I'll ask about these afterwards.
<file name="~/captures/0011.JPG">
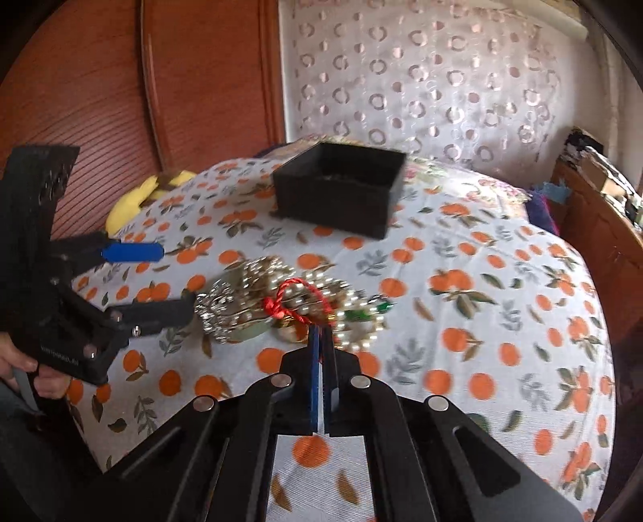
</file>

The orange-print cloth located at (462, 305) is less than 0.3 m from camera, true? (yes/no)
Yes
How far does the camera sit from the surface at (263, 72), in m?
0.987 m
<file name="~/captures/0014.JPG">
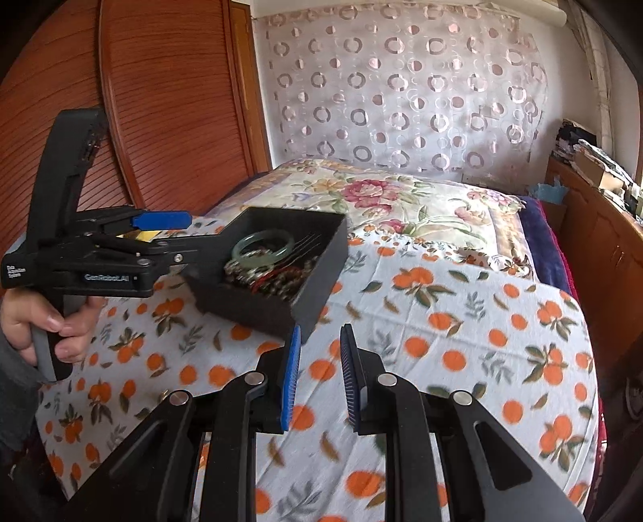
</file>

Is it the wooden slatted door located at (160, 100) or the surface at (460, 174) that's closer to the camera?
The wooden slatted door located at (160, 100)
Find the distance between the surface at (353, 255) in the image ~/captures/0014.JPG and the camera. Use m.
0.287 m
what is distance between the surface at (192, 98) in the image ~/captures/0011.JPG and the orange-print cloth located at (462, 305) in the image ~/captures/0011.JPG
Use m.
1.118 m
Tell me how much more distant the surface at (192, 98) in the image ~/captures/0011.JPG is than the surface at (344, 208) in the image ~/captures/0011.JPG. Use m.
0.490 m
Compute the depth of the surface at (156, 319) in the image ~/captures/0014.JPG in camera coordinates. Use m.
0.241 m
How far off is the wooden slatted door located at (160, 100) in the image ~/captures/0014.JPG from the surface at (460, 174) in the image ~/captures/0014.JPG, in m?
2.042 m
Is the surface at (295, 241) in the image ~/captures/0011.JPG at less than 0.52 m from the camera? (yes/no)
Yes
